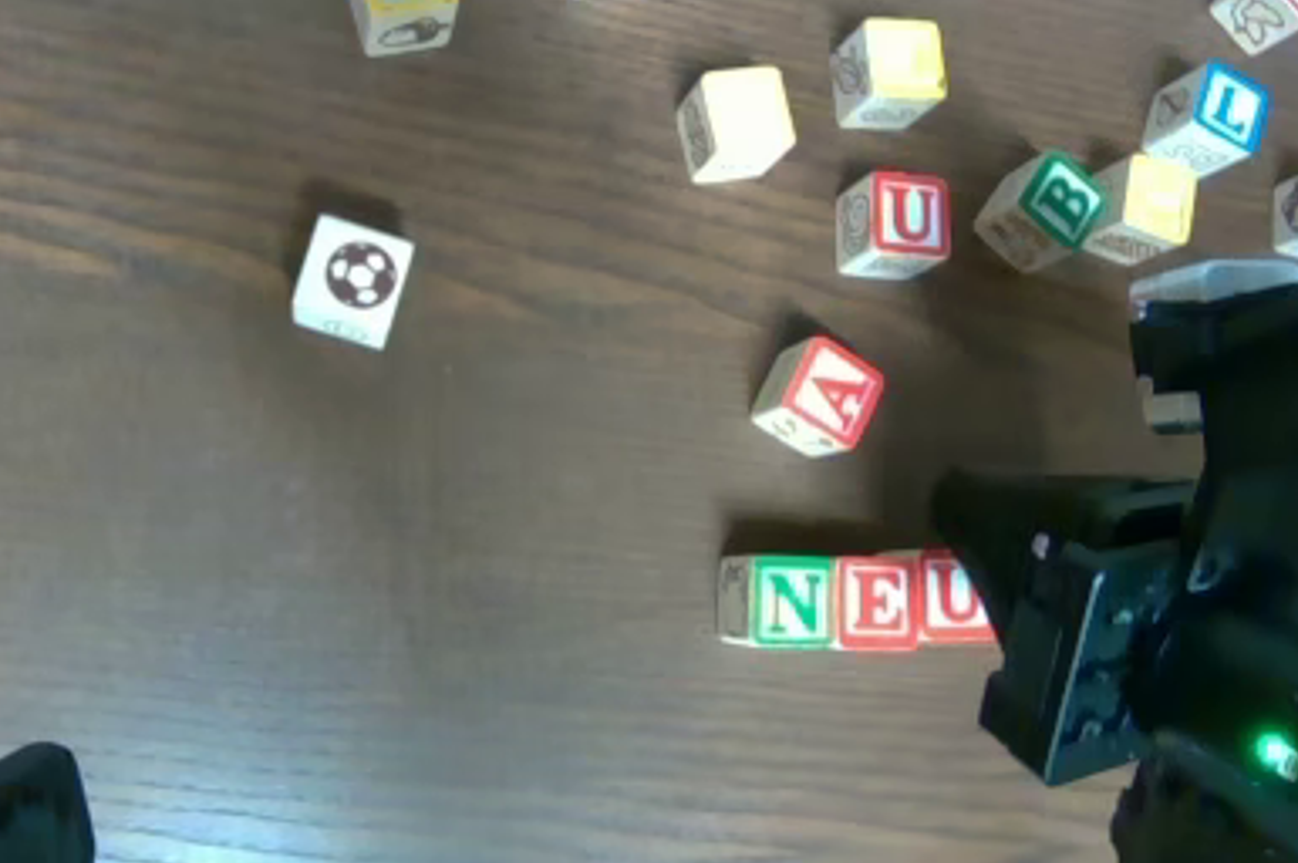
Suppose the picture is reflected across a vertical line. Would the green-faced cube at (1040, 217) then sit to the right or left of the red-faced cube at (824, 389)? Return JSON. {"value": "left"}
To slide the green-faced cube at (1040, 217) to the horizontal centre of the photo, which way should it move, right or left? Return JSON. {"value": "left"}
